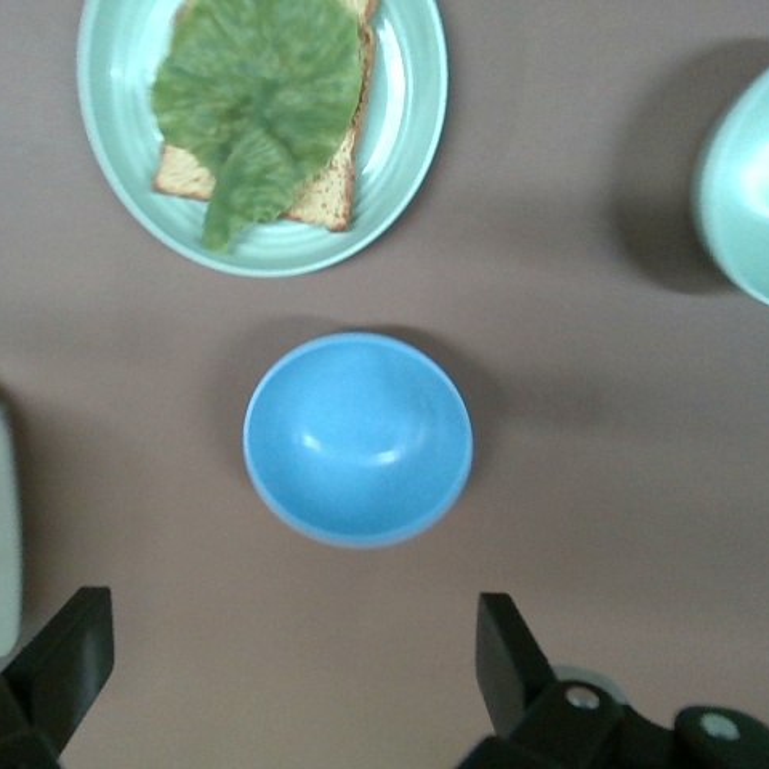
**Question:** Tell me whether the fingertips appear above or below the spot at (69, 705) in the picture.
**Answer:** Above

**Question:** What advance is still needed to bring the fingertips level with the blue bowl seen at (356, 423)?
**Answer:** Around 0.248 m

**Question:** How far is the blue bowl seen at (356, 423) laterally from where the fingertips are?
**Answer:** Right: 0.024 m

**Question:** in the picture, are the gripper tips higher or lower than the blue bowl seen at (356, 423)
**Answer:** Lower

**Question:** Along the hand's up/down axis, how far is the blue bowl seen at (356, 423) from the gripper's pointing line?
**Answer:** Up: 0.019 m

